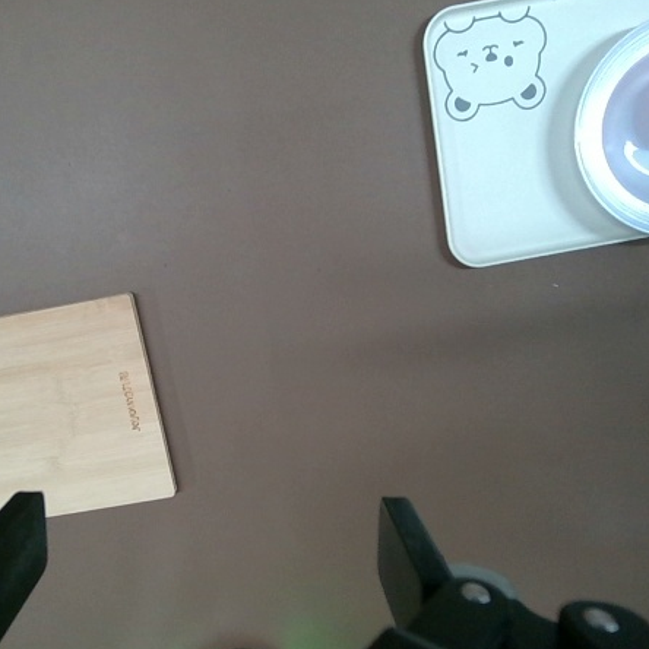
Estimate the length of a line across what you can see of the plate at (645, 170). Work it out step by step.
Physical size ≈ 20.7 cm
Edge pixels: (643, 25), (643, 231)
Size in the image = 231 - 25 = 206 px
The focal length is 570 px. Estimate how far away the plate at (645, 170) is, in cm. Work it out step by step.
Distance = focal length * physical size / size in the image = 570 * 20.7 / 206 = 57.3 cm
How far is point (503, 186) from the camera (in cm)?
60.0
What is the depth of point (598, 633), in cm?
9.3
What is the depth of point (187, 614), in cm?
69.0
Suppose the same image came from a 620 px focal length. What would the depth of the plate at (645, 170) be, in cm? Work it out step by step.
Distance = focal length * physical size / size in the image = 620 * 20.7 / 206 = 62.3 cm
